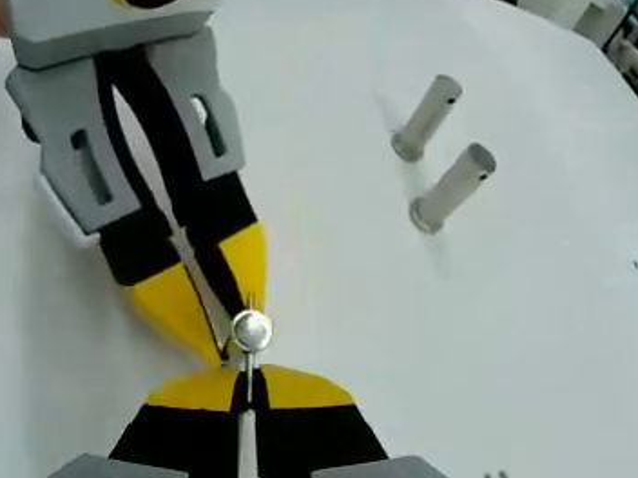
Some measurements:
Find the real distance, not the image one, between pixel (260,142) and pixel (528,410). Best guess: 0.249 m.
Find the real distance, not the image one, between pixel (352,268) and pixel (357,259). Best guess: 0.007 m.
Find the real distance, not the image one, between pixel (118,169) and pixel (461,151). Best guess: 0.259 m.
Which of these is closer to the viewer: pixel (352,268) or pixel (113,192)? It looks like pixel (113,192) is nearer.
What depth does the camera see pixel (260,142) at? 0.232 m or so.
Camera-to-pixel (461,151) range? About 0.290 m from the camera.
Is pixel (118,169) at less than 0.17 m from the camera? yes
What's the distance to pixel (357,259) from the camera position? The camera is 0.216 m from pixel (357,259).
